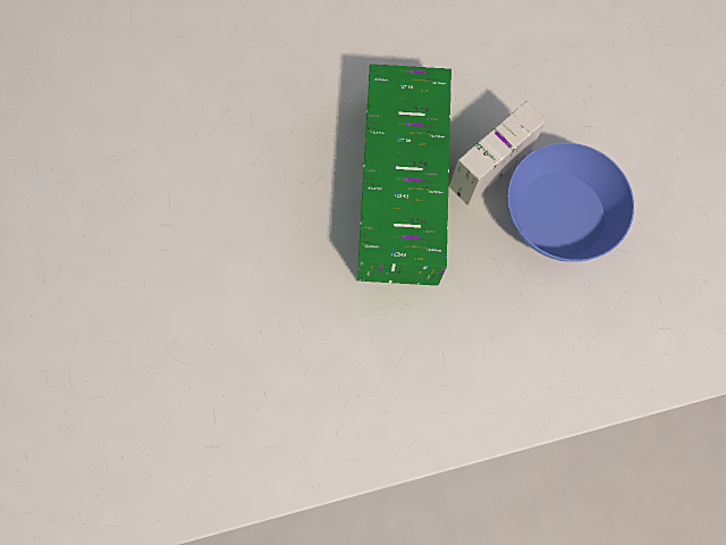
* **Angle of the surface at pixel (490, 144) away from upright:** 90 deg
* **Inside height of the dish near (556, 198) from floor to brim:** 3.4 cm
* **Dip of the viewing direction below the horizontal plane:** 74 deg
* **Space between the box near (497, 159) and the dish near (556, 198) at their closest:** 0.9 cm
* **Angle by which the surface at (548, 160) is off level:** 66 deg
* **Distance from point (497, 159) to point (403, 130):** 8.5 cm
